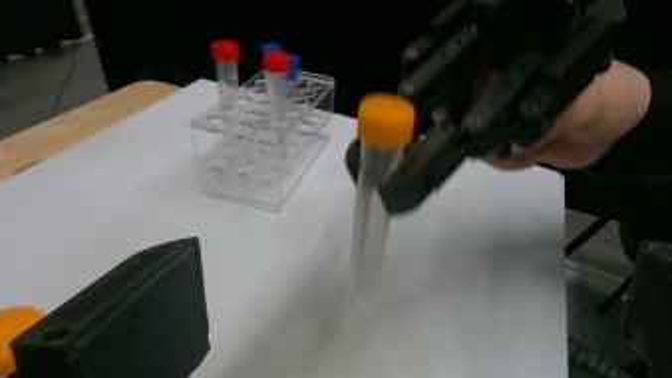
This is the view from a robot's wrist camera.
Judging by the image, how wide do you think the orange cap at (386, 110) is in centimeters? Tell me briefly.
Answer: Something like 2.1 centimetres.
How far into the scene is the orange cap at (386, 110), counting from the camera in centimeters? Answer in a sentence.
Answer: It's 15.8 centimetres away.
